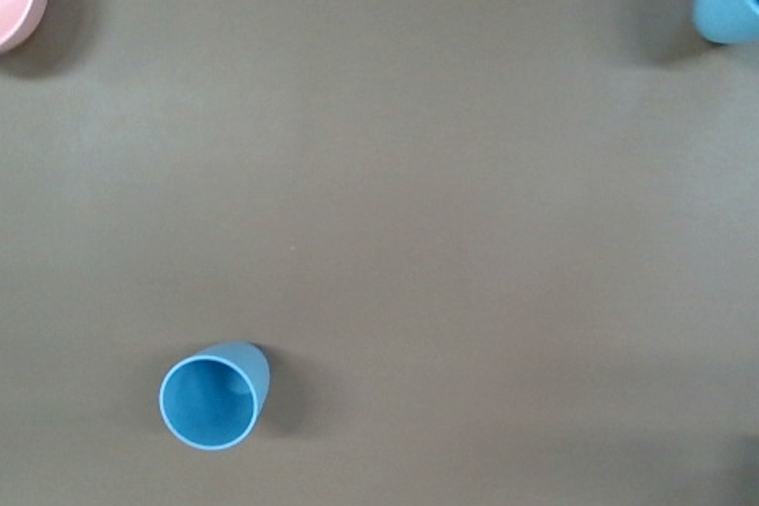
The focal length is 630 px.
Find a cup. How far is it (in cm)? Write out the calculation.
Location: (214, 390)
Opposite edges: (165, 423), (268, 372)
Size in pixels = √((268 - 165)² + (423 - 372)²) = 115 px
True size ≈ 9.5 cm
Depth = focal length · true size / size in pixels = 630 · 9.5 / 115 = 52.0 cm
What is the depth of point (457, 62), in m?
0.549
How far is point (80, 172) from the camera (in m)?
0.569
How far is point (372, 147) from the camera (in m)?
0.564
